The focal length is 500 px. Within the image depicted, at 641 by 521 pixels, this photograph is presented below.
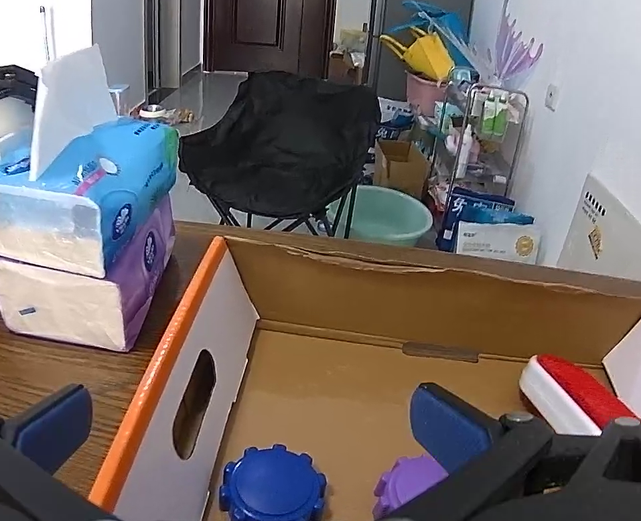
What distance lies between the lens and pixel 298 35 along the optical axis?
4.193 m

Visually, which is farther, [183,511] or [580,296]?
[580,296]

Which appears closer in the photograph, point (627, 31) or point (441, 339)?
point (441, 339)

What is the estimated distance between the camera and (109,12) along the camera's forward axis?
2328 millimetres

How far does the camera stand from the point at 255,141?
1575 millimetres

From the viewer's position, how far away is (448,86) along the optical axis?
1.971m

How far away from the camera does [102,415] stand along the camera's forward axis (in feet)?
0.875

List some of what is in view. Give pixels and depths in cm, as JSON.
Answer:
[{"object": "blue gear-shaped lid", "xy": [274, 491], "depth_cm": 22.2}, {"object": "open cardboard box", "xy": [396, 287], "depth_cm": 32.9}]

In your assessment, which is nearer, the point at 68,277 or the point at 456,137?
the point at 68,277

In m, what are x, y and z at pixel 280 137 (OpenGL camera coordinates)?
(-0.121, 0.392, -1.566)

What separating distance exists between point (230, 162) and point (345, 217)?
449 mm

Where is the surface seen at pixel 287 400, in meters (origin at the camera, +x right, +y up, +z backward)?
(-0.019, -0.086, -0.298)

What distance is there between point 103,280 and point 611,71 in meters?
1.441

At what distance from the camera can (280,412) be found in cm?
29.0

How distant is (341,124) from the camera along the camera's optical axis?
4.950ft

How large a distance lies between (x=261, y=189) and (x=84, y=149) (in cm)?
112.8

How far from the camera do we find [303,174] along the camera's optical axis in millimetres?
1472

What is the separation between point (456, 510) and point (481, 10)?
278.8 cm
